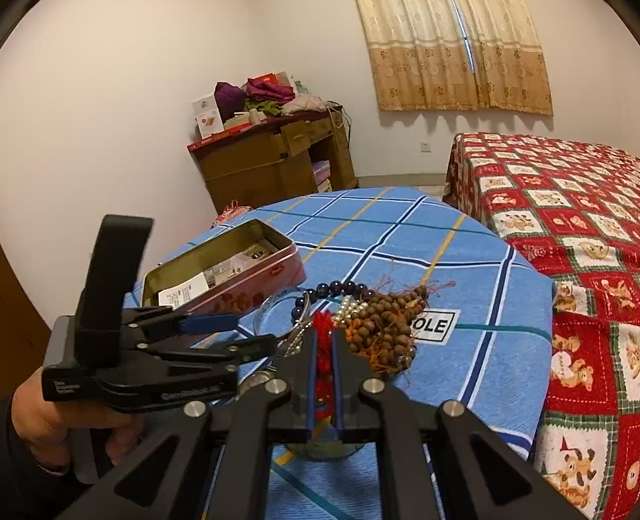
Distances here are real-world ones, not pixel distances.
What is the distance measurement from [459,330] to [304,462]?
0.143m

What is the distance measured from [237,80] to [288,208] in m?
1.755

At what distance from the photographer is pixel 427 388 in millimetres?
144

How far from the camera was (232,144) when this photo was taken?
4.086ft

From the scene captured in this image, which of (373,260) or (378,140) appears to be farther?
(378,140)

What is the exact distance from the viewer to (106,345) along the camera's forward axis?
9.3 cm

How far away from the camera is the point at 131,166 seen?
98.4cm

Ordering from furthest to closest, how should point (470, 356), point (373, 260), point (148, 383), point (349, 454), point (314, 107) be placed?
point (314, 107) > point (373, 260) > point (470, 356) > point (349, 454) > point (148, 383)

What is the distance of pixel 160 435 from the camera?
48mm

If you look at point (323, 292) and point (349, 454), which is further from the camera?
point (323, 292)

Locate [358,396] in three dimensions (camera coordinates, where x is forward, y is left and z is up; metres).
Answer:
(0.072, -0.012, -0.042)

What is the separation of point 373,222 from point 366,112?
1.990 meters

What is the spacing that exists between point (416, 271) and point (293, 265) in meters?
0.131

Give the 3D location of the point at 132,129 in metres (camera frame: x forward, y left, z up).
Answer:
(0.940, 0.948, 0.675)

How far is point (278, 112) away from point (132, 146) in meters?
0.908

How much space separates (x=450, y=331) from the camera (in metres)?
0.176

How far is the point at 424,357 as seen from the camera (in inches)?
6.61

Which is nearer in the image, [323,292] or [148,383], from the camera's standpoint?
[148,383]

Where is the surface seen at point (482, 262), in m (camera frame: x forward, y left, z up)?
(0.217, -0.157, -0.001)

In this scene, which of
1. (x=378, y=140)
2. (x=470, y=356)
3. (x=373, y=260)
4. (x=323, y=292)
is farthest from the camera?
(x=378, y=140)

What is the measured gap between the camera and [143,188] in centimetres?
107.1

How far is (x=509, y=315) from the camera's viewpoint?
15.5 cm

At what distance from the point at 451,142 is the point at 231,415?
2.309 meters
